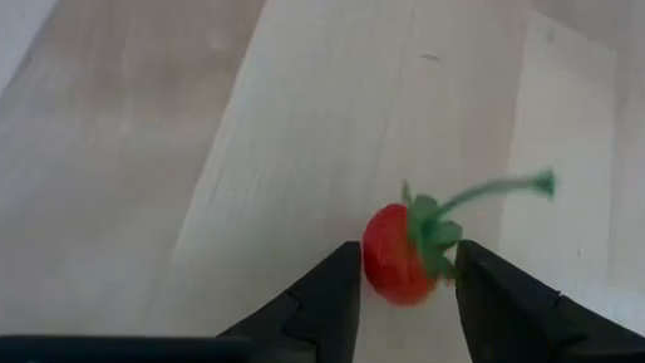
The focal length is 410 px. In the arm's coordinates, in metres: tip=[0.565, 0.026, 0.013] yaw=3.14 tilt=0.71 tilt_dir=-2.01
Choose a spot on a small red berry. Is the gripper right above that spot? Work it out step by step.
Small red berry: pixel (392, 259)
Where the gripper would land: (407, 258)
Error right in the image ~ -0.006 m
Error up in the image ~ -0.001 m
Image right, in the arm's axes = (cos(yaw), sin(yaw)) = (cos(3.14), sin(3.14)) = (-1.000, 0.002)
Image up, in the arm's axes = (-sin(yaw), cos(yaw)) = (-0.002, -1.000)
Move = error right * image right + error up * image up = -0.006 * (-1.000, 0.002) + (-0.001) * (-0.002, -1.000) = (0.006, 0.001) m
Goal = tip + move = (0.565, 0.026) + (0.006, 0.001) = (0.571, 0.027) m
Distance to move = sqrt(0.006**2 + 0.001**2) = 0.006 m
Lined up (within 0.02 m)? 0.006 < 0.02, so yes
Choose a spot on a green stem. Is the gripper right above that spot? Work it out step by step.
Green stem: pixel (492, 190)
Where the gripper would land: (407, 258)
Error right in the image ~ 0.036 m
Error up in the image ~ 0.025 m
Image right, in the arm's axes = (cos(yaw), sin(yaw)) = (cos(3.14), sin(3.14)) = (-1.000, 0.002)
Image up, in the arm's axes = (-sin(yaw), cos(yaw)) = (-0.002, -1.000)
Move = error right * image right + error up * image up = 0.036 * (-1.000, 0.002) + 0.025 * (-0.002, -1.000) = (-0.036, -0.025) m
Goal = tip + move = (0.565, 0.026) + (-0.036, -0.025) = (0.529, 0.001) m
Distance to move = sqrt((-0.036)**2 + (-0.025)**2) = 0.044 m
Lined up (within 0.02 m)? 0.044 >= 0.02, so no
